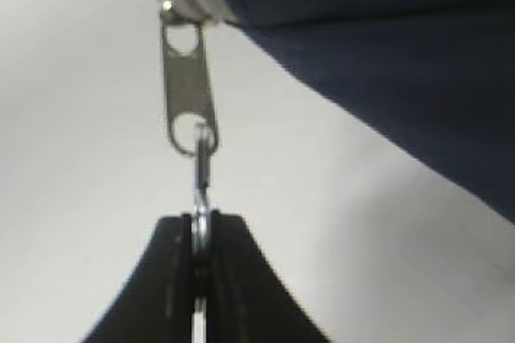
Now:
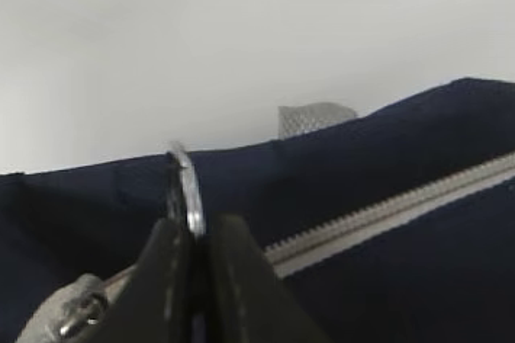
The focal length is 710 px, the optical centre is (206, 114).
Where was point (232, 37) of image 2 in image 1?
out of view
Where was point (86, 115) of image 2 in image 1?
out of view
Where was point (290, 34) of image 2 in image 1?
out of view
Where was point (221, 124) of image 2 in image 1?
out of view
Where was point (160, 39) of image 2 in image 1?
out of view
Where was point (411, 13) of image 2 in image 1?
out of view
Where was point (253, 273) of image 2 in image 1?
on the gripper
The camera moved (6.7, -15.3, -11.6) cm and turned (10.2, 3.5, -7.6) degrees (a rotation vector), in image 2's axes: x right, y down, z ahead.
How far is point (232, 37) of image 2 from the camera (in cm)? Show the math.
Same point in image 1: out of view, so can't triangulate
Depth ≈ 45.1 cm
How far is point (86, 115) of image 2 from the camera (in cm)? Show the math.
Same point in image 1: out of view, so can't triangulate
Depth ≈ 44.8 cm
